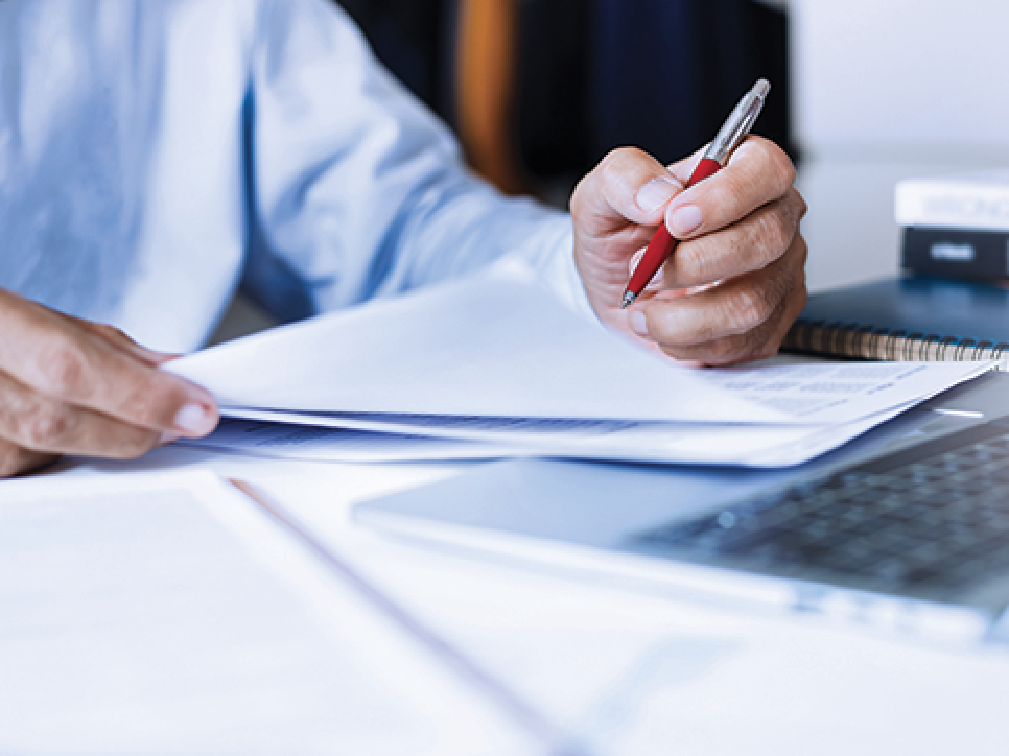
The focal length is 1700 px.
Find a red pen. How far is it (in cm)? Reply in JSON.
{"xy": [698, 174], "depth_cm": 79.5}
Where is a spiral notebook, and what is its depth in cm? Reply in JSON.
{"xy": [1005, 331], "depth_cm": 82.9}
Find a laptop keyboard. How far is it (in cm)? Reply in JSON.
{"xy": [928, 504], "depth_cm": 59.2}
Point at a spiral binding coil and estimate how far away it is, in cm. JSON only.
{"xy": [936, 347], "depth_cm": 81.6}
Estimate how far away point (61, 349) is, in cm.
65.2
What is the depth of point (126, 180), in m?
1.105
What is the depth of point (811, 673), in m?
0.524
